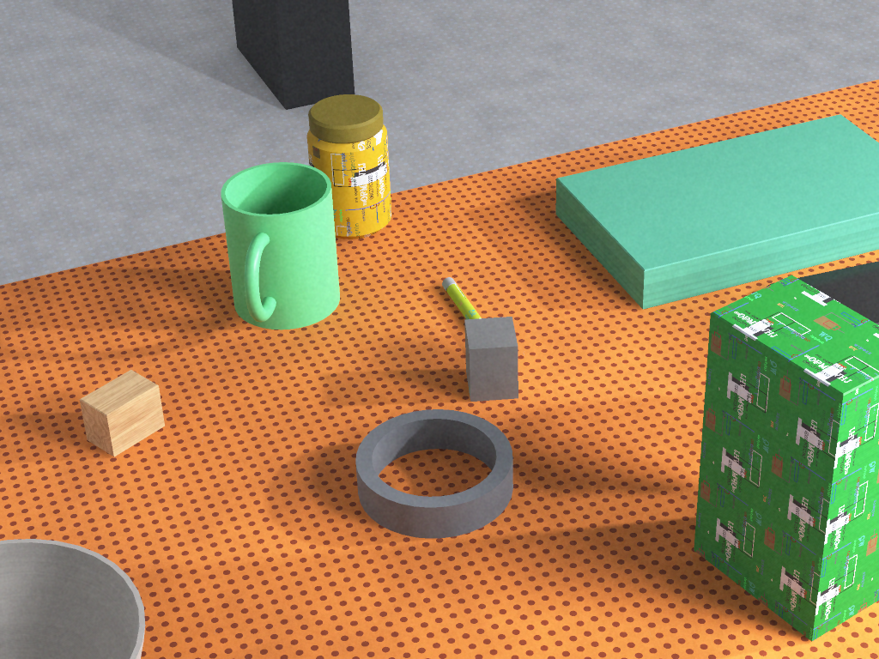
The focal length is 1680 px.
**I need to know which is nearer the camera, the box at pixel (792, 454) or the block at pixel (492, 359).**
the box

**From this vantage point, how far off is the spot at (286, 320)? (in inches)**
46.5 in

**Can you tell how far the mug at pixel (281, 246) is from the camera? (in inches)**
45.1 in

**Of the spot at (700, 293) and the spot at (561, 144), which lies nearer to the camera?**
the spot at (700, 293)

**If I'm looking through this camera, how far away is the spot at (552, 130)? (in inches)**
110.9 in

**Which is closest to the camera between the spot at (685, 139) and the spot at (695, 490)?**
the spot at (695, 490)

